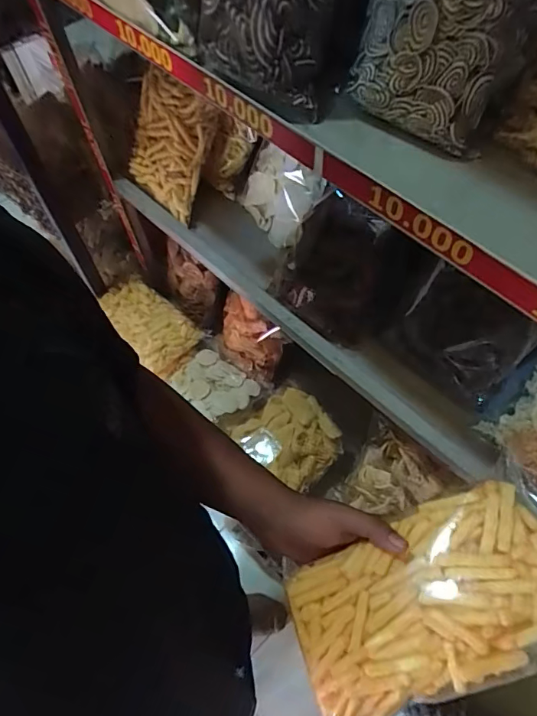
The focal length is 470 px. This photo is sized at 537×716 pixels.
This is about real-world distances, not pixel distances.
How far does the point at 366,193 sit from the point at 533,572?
12.57 inches

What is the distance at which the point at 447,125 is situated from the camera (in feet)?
1.17

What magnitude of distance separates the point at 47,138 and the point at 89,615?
2.567 ft

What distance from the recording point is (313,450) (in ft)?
2.72

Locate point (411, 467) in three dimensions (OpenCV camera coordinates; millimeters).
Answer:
(212, 162, 700)

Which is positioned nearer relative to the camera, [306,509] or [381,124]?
[381,124]

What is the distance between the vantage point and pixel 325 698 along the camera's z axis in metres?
0.39

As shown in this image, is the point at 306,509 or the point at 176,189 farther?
the point at 176,189

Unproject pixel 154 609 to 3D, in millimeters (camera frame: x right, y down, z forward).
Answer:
(-133, 295, 556)

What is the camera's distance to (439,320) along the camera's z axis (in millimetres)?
548

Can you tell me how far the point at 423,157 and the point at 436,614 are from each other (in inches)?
14.41

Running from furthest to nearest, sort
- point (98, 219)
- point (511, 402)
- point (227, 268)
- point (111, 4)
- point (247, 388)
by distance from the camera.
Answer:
point (98, 219), point (247, 388), point (227, 268), point (511, 402), point (111, 4)

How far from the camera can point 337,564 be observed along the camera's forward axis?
16.58 inches

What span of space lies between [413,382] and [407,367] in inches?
0.89

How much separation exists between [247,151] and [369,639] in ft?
2.26

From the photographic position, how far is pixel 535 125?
35.0cm

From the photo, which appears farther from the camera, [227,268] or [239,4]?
[227,268]

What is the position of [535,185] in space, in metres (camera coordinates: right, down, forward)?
(0.201, -0.130, 0.356)

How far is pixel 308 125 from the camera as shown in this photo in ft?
1.32

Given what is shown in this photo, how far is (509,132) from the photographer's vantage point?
36.3 cm

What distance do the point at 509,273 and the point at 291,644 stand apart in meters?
1.22

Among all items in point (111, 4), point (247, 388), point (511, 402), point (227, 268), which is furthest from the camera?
point (247, 388)

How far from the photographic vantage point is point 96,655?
0.53 metres
